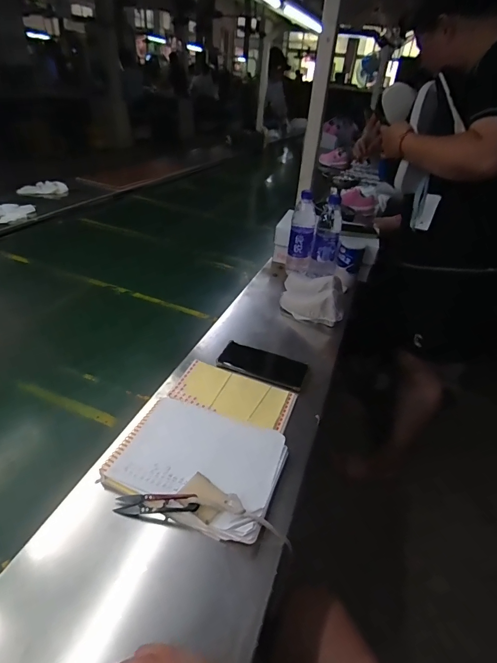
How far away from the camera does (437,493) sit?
142.0 centimetres

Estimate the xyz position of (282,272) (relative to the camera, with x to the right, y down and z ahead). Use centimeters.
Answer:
(9.5, -16.3, 101.6)

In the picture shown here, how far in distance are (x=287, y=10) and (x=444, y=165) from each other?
1446mm

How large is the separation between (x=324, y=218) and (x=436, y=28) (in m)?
0.62

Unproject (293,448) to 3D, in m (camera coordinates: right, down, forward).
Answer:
(0.065, 0.169, 0.528)

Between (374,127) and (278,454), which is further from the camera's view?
(374,127)

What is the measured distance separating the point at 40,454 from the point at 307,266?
0.85 m

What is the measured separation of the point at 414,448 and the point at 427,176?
1.05 meters

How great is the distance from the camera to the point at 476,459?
4.501 ft

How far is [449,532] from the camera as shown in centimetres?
138.5

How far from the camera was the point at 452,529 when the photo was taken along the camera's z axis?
1.39 metres

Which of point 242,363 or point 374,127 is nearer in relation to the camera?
point 242,363

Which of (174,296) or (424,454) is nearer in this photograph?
(174,296)

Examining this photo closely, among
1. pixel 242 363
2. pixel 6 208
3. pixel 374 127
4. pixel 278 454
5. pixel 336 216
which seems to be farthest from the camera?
pixel 6 208

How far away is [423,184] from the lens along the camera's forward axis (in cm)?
95.7

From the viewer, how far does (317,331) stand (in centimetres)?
83.3

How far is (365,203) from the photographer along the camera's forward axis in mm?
1542

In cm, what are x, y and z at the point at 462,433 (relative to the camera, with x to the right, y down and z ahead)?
(84.5, 40.1, 143.7)

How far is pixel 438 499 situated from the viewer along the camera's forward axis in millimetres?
1417

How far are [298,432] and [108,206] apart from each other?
1185 millimetres

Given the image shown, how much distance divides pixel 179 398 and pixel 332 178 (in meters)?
0.90

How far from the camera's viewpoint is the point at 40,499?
2.987ft

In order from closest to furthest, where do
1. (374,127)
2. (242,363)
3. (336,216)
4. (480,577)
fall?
(242,363), (336,216), (374,127), (480,577)
